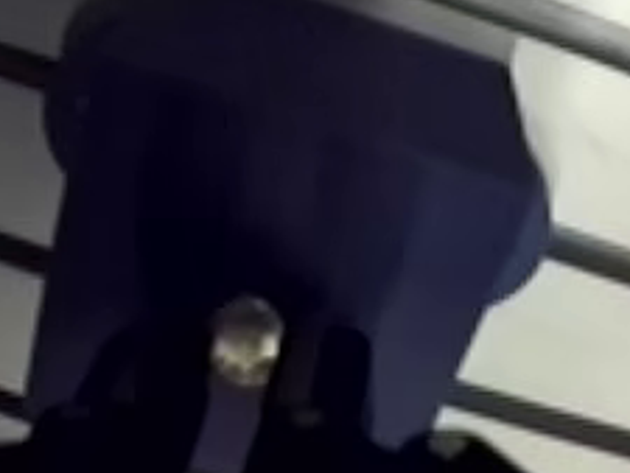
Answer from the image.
Operator: Estimate depth: the spot at (x=553, y=466). [cm] Number only.
Robot: 28.4
Operator: Estimate depth: the spot at (x=138, y=110). [cm] Number only.
Robot: 17.1
Operator: Estimate depth: the spot at (x=351, y=6). [cm] Number only.
Robot: 23.1
